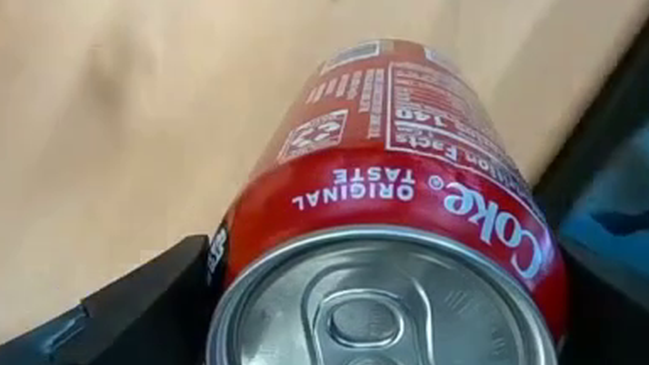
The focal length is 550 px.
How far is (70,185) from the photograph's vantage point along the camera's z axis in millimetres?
291

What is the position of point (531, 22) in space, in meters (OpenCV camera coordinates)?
(0.108, -0.083, 0.285)

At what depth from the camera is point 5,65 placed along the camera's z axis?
0.889ft

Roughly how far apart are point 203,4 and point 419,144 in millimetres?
215

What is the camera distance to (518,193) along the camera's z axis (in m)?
0.088

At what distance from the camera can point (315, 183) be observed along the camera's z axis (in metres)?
0.084

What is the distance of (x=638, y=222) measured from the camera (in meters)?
0.312

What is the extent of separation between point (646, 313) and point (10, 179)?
30.1cm

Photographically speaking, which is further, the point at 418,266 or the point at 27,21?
the point at 27,21

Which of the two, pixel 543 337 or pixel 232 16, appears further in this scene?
pixel 232 16

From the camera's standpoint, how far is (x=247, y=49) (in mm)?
278

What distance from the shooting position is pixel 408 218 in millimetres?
77

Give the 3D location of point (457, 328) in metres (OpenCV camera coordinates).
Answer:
(0.020, 0.022, 0.082)

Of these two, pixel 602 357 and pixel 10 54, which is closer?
pixel 602 357

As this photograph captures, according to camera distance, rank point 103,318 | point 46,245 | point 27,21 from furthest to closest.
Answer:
1. point 46,245
2. point 27,21
3. point 103,318

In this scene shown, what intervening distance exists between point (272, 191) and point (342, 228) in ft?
0.049

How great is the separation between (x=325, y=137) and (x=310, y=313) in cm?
2.9

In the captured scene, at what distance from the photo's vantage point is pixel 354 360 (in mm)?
85

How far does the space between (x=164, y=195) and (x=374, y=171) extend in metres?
0.234

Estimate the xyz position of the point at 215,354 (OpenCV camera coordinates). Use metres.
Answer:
(-0.017, 0.027, 0.086)

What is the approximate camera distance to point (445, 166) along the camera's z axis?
0.084 metres

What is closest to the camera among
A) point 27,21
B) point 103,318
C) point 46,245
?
point 103,318
